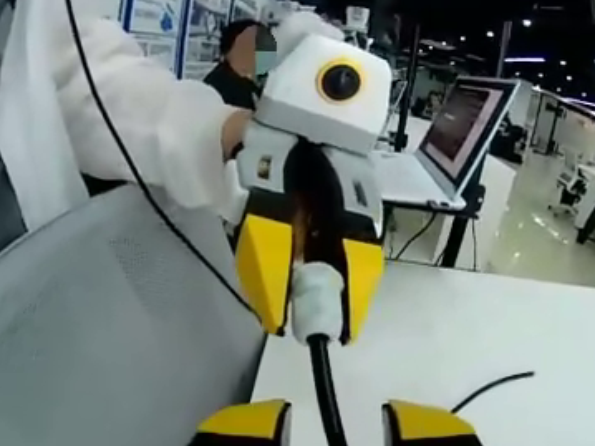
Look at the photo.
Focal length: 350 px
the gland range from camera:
13.6 cm.
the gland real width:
2.1 cm.
